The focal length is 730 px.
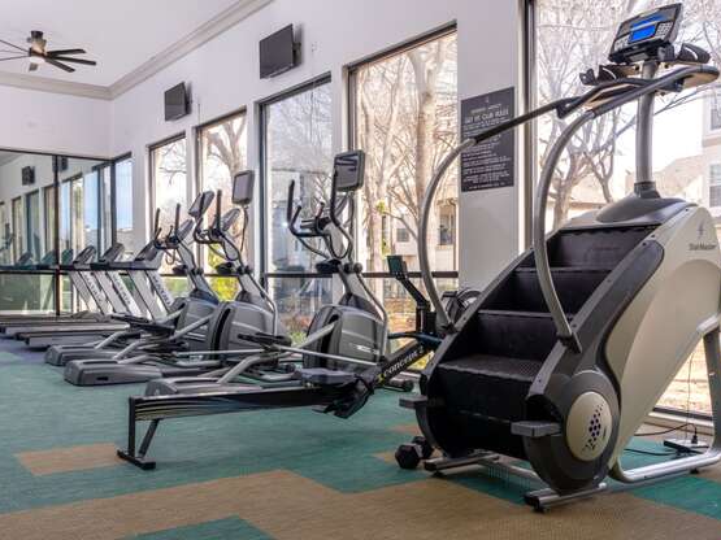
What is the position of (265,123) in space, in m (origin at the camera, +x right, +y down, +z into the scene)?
(-1.05, -1.61, 8.03)

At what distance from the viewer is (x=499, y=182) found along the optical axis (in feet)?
16.9

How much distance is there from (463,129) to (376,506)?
132 inches

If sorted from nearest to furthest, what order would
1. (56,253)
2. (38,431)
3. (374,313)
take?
(38,431)
(374,313)
(56,253)

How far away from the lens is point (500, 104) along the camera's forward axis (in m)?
5.09

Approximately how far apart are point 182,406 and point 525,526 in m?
1.67

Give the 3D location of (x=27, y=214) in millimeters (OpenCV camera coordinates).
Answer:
(-5357, -889, 11648)

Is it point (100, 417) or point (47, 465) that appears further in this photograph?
point (100, 417)

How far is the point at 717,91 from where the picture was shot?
4157 mm

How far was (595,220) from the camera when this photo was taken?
3298 mm

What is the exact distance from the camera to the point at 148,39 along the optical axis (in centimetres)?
928

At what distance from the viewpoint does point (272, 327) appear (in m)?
6.00

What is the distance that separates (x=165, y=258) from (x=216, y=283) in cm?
164

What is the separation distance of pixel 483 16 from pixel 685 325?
2.96m

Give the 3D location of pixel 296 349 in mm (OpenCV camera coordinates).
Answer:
(-399, 500, 4554)

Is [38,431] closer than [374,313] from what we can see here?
Yes

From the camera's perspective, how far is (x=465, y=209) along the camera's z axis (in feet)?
17.7

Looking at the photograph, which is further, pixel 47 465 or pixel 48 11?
pixel 48 11

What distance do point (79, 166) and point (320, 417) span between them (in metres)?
9.09

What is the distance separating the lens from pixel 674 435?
3.95 m

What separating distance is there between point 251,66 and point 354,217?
254 cm

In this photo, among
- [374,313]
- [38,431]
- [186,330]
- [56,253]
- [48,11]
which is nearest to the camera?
[38,431]

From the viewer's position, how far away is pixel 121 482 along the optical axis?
304cm
